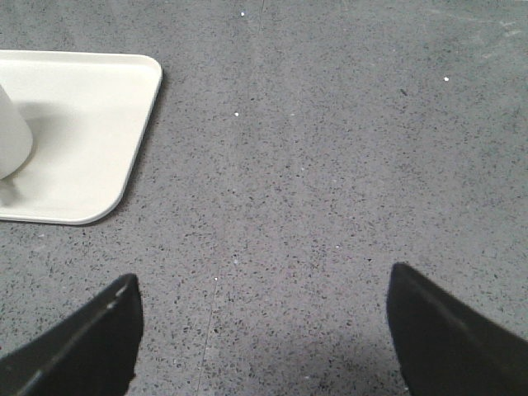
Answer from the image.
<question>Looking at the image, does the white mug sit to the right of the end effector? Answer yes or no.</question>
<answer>No.</answer>
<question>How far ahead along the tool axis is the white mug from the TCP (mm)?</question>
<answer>Around 258 millimeters.</answer>
